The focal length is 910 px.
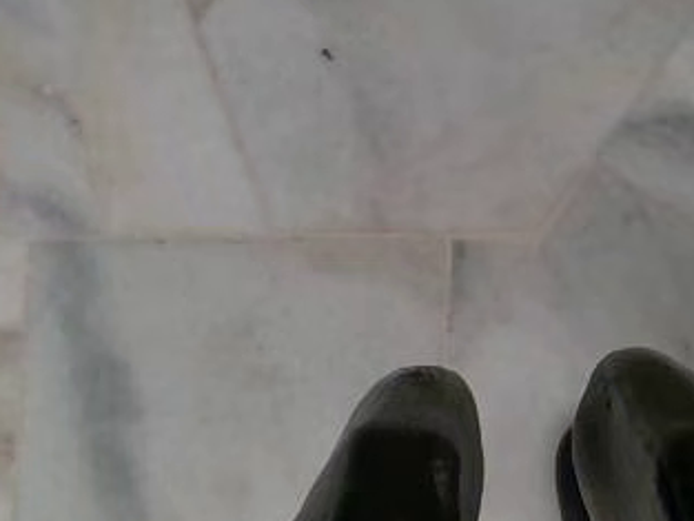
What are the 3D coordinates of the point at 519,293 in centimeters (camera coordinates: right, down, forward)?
(13.0, 2.5, 65.9)

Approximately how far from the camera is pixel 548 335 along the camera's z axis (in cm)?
64.9

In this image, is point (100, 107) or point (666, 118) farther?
point (100, 107)

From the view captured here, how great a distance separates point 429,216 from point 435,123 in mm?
73

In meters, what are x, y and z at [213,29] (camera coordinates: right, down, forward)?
(-0.103, -0.182, 0.748)

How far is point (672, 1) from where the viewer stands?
0.671 meters

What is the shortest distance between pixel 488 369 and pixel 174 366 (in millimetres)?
245

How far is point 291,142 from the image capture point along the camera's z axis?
0.720 meters

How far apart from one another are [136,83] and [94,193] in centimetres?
9.5

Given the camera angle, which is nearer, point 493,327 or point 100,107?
point 493,327

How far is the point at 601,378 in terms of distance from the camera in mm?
92

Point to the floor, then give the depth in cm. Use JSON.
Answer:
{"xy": [187, 65], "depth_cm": 74.9}

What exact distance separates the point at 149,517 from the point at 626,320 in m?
0.392

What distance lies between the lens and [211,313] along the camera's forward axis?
71.3 cm

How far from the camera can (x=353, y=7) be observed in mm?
726

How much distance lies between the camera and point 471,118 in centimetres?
69.1

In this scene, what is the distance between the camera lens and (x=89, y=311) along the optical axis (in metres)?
0.738
